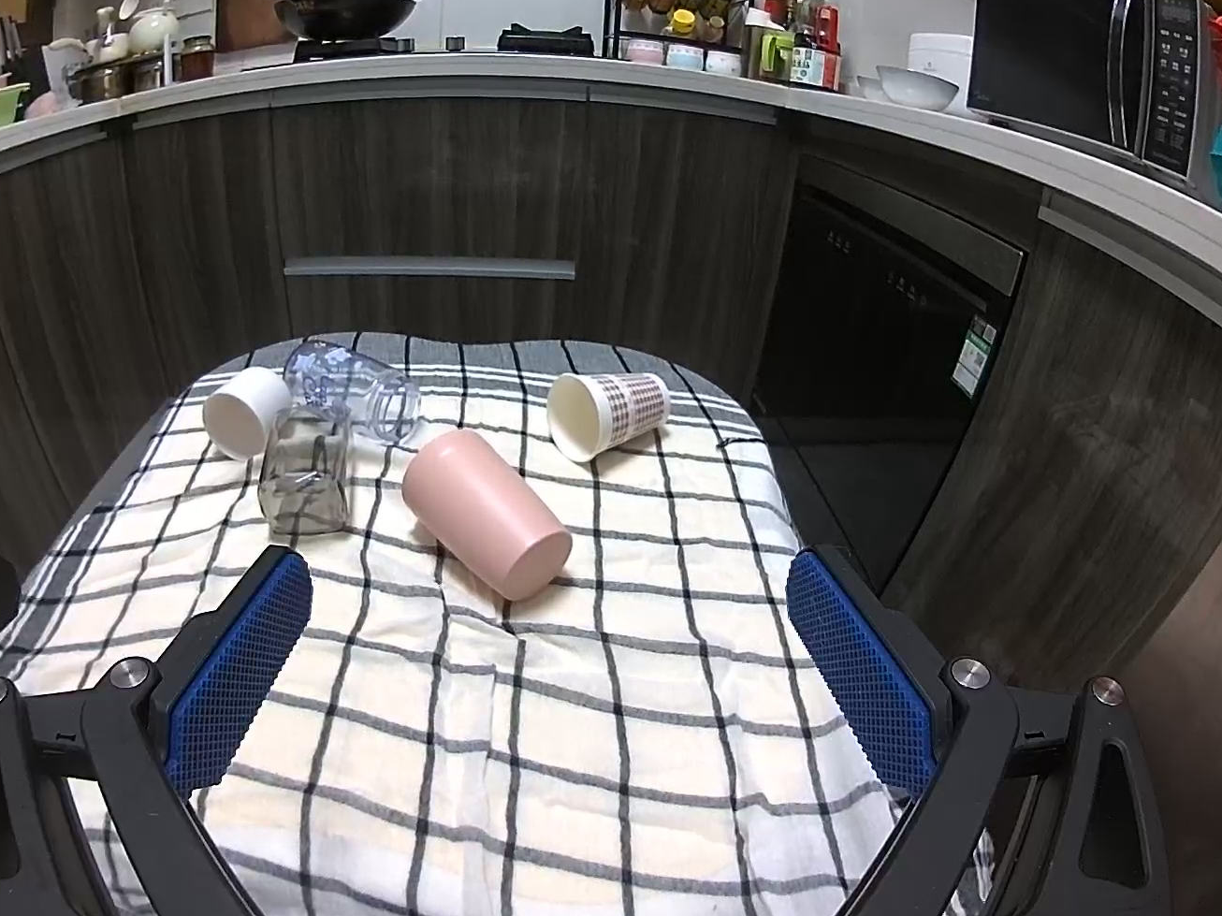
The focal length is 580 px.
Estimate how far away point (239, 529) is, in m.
0.383
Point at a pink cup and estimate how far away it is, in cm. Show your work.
Location: (464, 491)
Edges: (422, 448), (548, 581)
Apparent size = √((548 - 422)² + (581 - 448)²) = 183 px
Physical size ≈ 12.0 cm
Depth = focal length · physical size / apparent size = 580 · 12.0 / 183 = 38.0 cm
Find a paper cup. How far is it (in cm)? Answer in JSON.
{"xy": [594, 414], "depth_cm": 46.3}
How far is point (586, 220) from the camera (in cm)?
105.2
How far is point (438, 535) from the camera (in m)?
0.371
